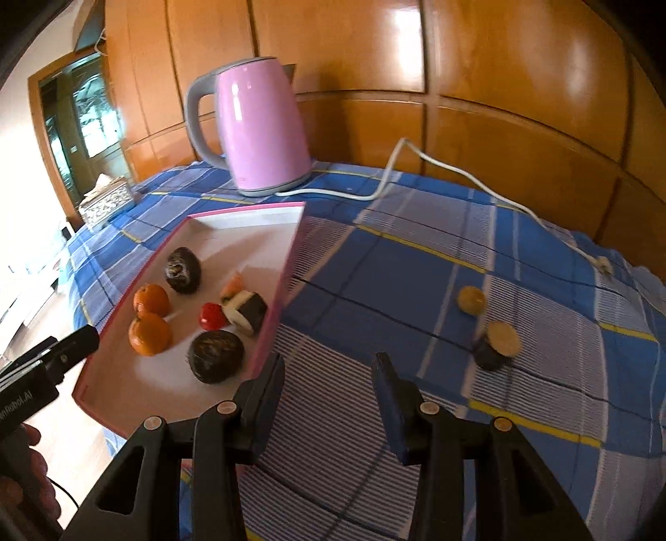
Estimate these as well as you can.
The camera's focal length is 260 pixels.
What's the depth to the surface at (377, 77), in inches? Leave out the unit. 13.2
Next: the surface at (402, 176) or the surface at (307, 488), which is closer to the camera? surface at (307, 488)
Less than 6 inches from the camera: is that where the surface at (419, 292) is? No.
